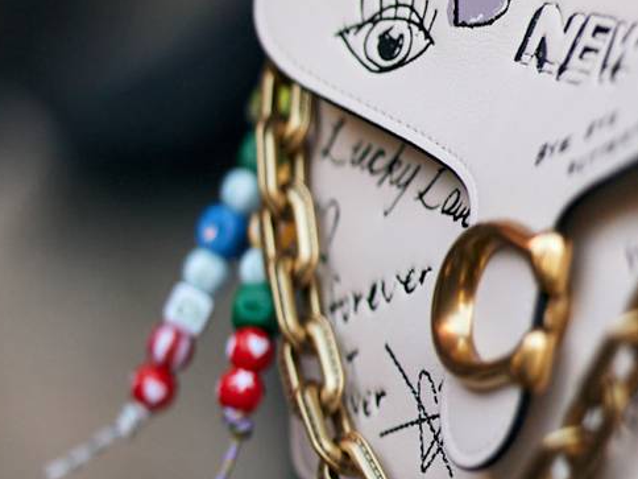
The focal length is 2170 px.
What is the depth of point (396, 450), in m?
0.48
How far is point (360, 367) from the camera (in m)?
0.49
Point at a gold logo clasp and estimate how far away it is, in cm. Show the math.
Location: (463, 306)
Endpoints: (485, 391), (516, 226)
Size in pixels = √((516 − 485)² + (391 − 226)²) = 168 px
True size ≈ 3.4 cm
Depth = focal length × true size ÷ size in pixels = 2170 × 3.4 ÷ 168 = 43.9 cm
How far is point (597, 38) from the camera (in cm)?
43.8
